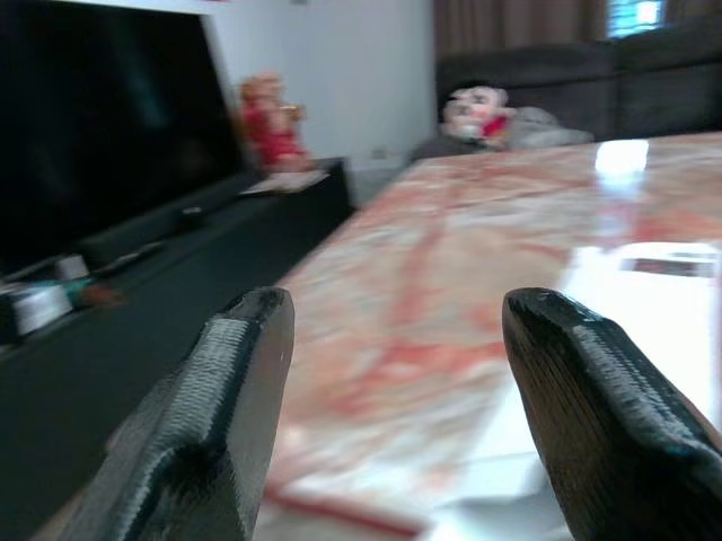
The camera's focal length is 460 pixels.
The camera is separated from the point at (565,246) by 49 centimetres.
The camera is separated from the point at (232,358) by 7 centimetres.
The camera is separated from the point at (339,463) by 28 centimetres.
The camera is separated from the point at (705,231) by 47 centimetres.
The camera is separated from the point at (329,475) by 27 centimetres.
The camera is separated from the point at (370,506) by 24 centimetres.
